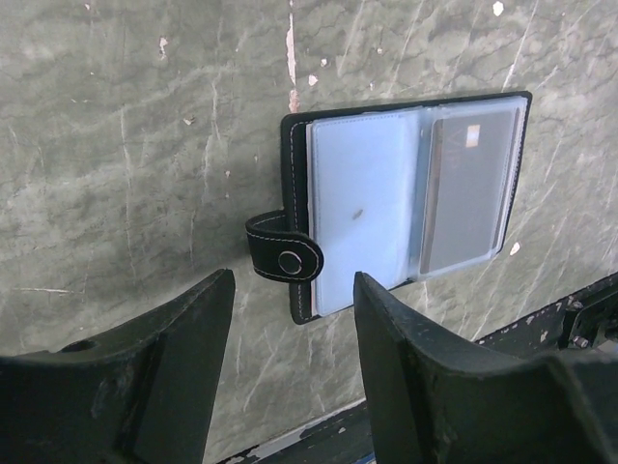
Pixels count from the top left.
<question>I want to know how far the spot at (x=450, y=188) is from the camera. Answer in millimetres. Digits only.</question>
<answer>200</answer>
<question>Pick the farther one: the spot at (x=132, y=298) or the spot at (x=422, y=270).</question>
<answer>spot at (x=422, y=270)</answer>
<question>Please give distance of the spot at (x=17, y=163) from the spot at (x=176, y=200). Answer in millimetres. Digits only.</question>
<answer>51</answer>
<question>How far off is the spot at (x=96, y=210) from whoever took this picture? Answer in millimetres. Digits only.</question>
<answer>136</answer>
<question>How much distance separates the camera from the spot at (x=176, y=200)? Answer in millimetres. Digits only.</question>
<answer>148</answer>
